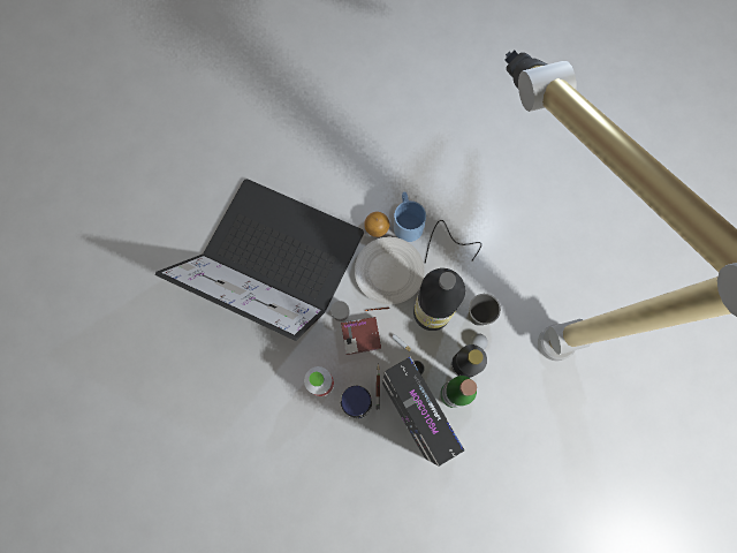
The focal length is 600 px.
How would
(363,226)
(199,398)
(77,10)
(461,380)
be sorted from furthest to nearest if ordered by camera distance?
1. (77,10)
2. (363,226)
3. (199,398)
4. (461,380)

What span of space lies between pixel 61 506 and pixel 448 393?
87.5cm

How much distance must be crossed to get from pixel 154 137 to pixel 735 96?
1486mm

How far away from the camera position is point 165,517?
129.6 centimetres

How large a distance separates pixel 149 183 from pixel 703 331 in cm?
137.0

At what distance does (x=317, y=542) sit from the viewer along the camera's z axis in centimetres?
128.1

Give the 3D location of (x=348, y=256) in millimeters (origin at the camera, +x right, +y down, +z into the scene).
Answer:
(-48, -48, 1426)

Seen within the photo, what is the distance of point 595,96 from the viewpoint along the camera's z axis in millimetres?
1539

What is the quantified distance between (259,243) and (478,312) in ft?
1.783

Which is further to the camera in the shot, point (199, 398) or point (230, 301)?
point (199, 398)

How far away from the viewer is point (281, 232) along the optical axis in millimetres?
1443

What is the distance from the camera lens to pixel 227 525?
1.290 meters

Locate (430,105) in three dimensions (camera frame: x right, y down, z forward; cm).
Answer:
(15.8, -43.9, 153.7)

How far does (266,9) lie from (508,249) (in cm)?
91.0

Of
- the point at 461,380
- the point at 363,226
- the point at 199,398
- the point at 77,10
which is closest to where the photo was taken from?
the point at 461,380

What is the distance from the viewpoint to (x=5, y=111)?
1545 mm

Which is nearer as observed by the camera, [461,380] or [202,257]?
[461,380]

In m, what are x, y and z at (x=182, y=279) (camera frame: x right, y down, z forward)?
(-0.389, 0.006, 1.255)

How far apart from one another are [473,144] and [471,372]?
0.592 metres

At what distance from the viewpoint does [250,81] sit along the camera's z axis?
1560 millimetres

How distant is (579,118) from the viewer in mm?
843

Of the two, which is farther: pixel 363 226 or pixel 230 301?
pixel 363 226

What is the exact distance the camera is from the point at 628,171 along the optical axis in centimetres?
77.5
